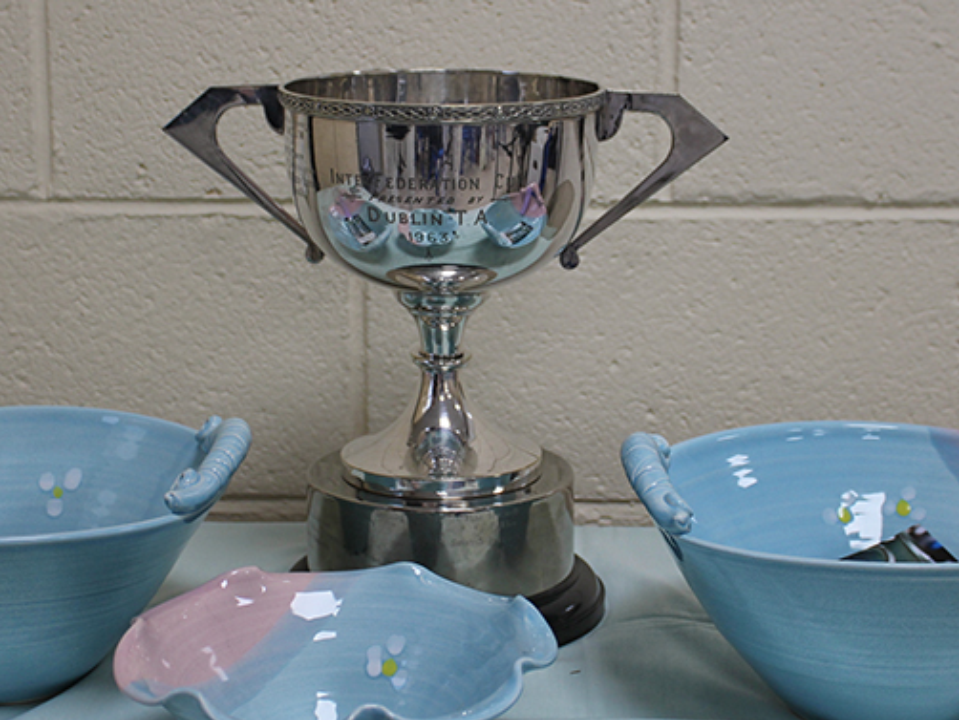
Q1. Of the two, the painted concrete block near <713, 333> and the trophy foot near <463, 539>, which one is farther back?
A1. It would be the painted concrete block.

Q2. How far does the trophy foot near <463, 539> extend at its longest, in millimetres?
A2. I make the trophy foot near <463, 539> about 170 mm.

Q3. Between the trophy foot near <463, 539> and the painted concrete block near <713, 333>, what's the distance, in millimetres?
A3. They're about 316 mm apart.

